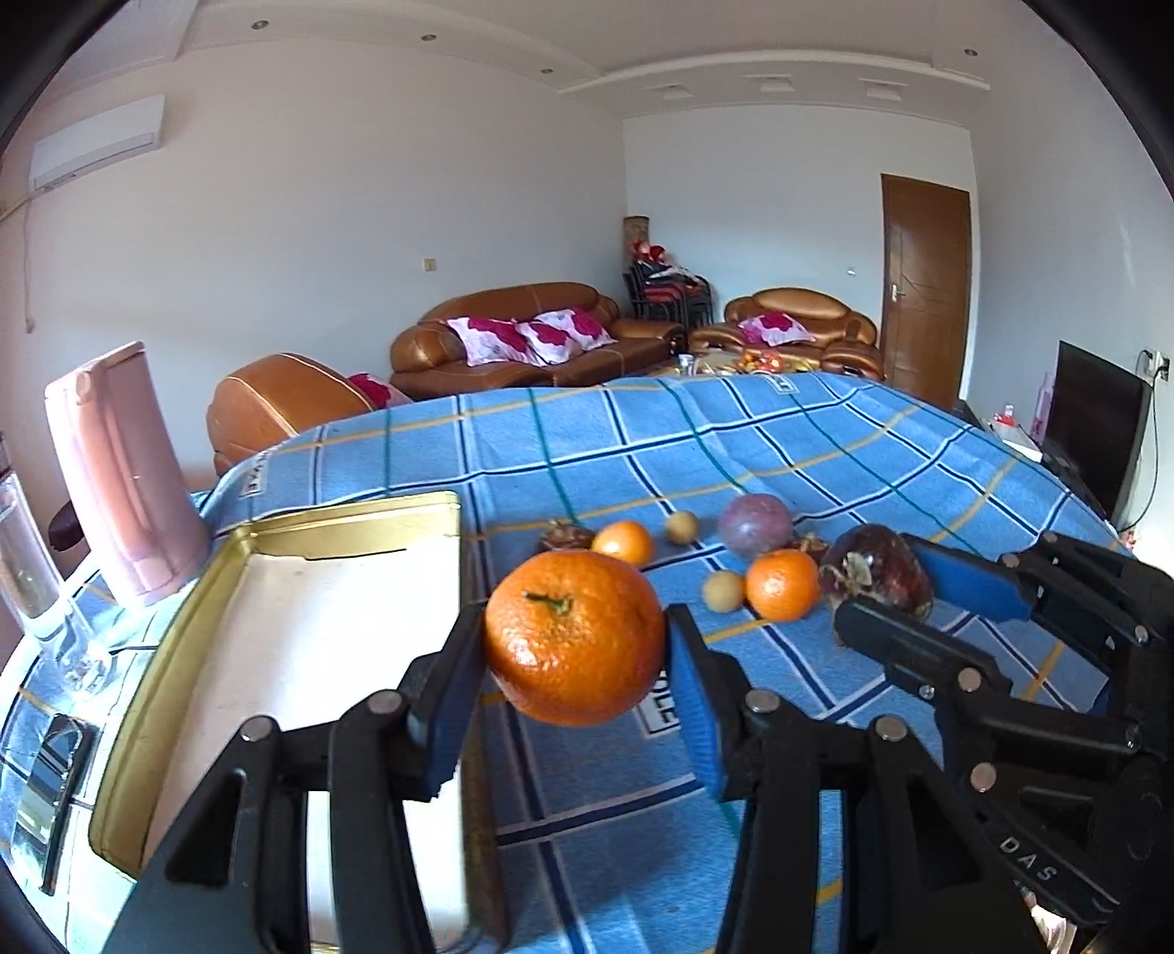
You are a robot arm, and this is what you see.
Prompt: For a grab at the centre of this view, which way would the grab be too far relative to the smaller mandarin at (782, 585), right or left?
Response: Left

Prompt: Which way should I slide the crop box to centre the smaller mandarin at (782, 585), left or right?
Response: Right

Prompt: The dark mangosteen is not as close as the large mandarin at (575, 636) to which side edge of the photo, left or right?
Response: Left

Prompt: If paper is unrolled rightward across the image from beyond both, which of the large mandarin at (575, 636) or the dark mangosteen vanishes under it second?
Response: The dark mangosteen

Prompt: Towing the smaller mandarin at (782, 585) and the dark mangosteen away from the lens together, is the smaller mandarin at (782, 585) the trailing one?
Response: No

